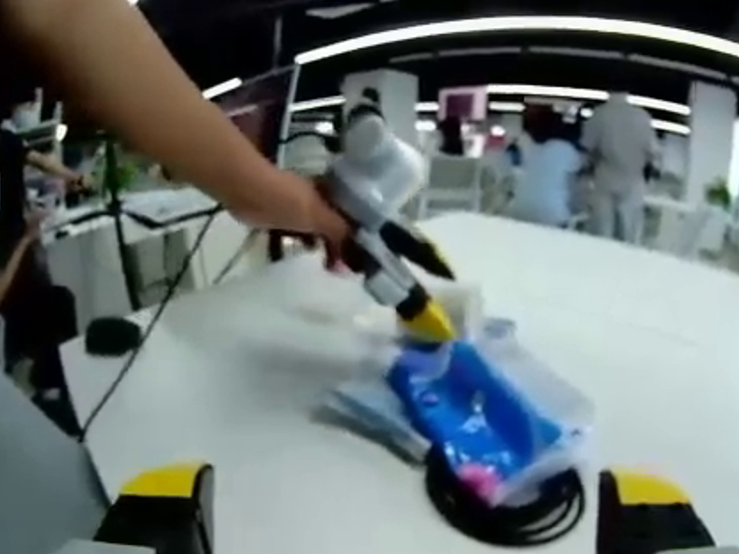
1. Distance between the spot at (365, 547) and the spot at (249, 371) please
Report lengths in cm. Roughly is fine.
around 23 cm
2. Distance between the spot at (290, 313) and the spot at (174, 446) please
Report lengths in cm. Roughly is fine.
around 27 cm
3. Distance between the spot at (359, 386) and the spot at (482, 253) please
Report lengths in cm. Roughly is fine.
around 53 cm
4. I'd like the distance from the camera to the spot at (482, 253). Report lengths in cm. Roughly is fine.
around 78 cm
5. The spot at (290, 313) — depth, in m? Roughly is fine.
around 0.51 m
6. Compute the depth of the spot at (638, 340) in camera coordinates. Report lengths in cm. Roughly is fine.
around 40 cm
